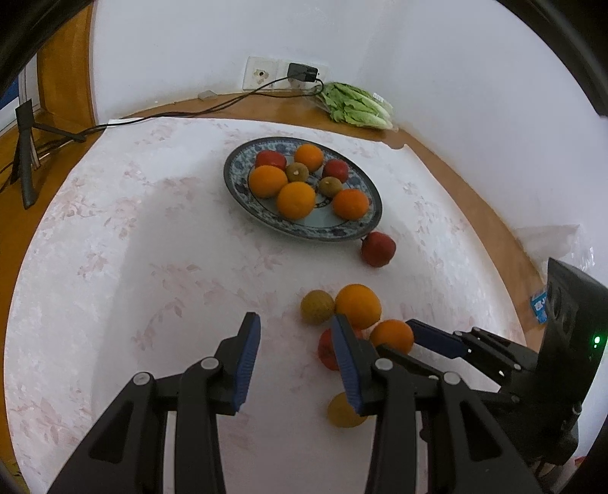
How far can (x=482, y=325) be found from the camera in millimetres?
211

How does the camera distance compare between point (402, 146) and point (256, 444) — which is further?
point (402, 146)

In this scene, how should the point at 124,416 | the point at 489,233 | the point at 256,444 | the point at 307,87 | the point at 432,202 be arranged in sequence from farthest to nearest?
the point at 307,87 → the point at 489,233 → the point at 432,202 → the point at 256,444 → the point at 124,416

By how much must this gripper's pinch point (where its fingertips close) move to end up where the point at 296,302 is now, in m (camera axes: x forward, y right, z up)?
(0.043, 0.002, 0.002)

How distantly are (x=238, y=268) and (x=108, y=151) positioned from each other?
0.268 m

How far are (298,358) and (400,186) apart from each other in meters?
0.301

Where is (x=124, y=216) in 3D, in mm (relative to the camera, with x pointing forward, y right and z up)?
(172, -158, 40)

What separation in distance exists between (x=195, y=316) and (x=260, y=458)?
10.5 centimetres

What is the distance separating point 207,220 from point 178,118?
0.254 metres

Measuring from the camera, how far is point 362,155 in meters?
0.353

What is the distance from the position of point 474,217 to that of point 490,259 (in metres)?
0.183

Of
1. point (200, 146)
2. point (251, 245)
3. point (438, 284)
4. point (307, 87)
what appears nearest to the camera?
point (251, 245)

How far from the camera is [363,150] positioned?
1.199 feet

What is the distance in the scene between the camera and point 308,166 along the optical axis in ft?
0.826

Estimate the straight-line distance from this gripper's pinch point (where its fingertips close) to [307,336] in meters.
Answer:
0.038

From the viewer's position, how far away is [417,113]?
523mm

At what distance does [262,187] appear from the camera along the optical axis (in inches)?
8.03

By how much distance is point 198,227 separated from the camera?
0.188 meters

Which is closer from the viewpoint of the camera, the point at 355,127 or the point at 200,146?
the point at 200,146

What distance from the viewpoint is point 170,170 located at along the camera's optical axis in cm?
22.1

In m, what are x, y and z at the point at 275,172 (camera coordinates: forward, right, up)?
(0.207, -0.017, 0.081)

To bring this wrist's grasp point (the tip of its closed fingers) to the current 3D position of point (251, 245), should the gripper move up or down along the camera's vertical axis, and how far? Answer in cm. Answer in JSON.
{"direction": "up", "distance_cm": 4.7}

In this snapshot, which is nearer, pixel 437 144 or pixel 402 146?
pixel 402 146

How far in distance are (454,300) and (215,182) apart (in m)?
0.297

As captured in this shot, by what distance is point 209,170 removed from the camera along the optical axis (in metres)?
0.235

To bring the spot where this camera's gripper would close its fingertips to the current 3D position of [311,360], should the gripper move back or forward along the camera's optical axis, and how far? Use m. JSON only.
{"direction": "forward", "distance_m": 0.021}

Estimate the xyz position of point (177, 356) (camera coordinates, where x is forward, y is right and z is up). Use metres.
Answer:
(0.127, -0.075, -0.062)
